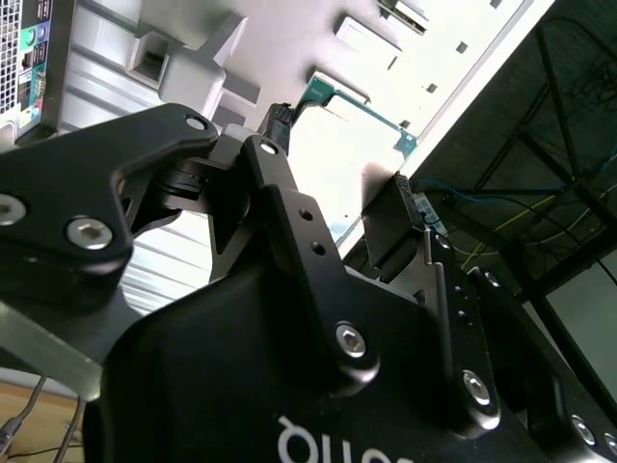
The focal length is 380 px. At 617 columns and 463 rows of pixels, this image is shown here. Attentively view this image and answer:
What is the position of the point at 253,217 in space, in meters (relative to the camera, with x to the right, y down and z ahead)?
(-0.013, -0.003, 0.097)

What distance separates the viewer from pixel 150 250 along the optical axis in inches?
18.49

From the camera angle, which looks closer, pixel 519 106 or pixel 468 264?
pixel 519 106

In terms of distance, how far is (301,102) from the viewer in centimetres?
13.6

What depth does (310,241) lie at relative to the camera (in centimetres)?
8.4

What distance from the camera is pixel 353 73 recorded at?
332 mm

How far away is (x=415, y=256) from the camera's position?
0.420 feet

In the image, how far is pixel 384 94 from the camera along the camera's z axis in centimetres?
34.3

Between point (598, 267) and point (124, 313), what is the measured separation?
141.6 centimetres

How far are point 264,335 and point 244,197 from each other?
1.75 inches

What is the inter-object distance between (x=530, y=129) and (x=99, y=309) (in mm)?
1403

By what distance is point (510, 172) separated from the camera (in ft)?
4.247

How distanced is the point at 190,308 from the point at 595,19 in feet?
4.556

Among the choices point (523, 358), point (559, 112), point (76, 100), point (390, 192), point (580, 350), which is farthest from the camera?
point (580, 350)

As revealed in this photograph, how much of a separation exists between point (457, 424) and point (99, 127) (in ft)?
0.320

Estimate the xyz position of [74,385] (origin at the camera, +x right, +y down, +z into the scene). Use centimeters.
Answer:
(-3.8, 2.6, 6.2)

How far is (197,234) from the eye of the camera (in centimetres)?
45.7

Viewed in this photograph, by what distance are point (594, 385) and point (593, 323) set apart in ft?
0.613

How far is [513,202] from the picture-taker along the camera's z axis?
1.380m

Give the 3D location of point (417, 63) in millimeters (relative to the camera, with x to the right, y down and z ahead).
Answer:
(98, -147, 334)

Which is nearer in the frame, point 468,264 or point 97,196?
point 97,196

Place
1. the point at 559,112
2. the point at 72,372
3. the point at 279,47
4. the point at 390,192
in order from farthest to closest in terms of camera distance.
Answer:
the point at 559,112 > the point at 279,47 > the point at 390,192 > the point at 72,372

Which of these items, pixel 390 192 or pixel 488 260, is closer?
pixel 390 192
